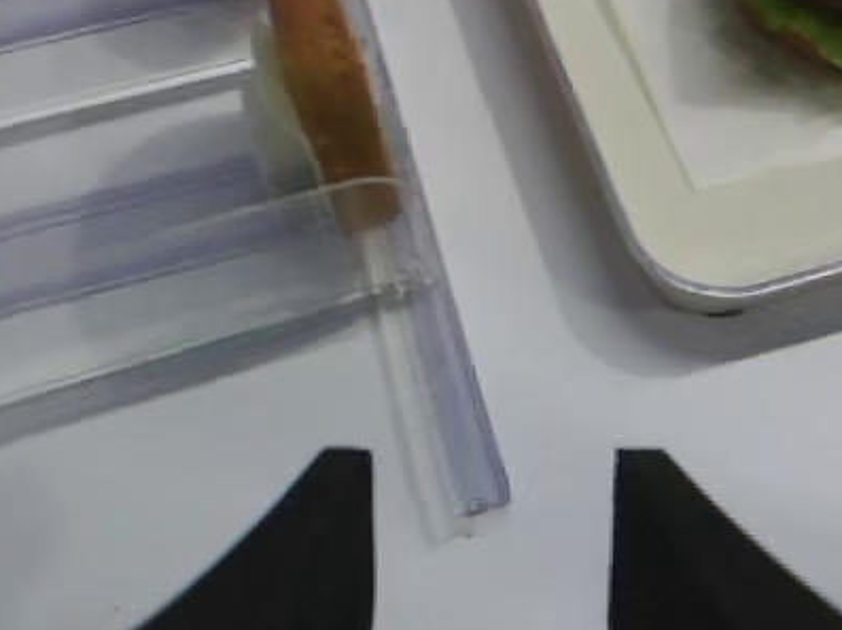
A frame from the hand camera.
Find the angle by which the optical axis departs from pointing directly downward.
29 deg
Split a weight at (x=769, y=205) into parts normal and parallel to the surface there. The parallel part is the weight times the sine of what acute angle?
0 deg
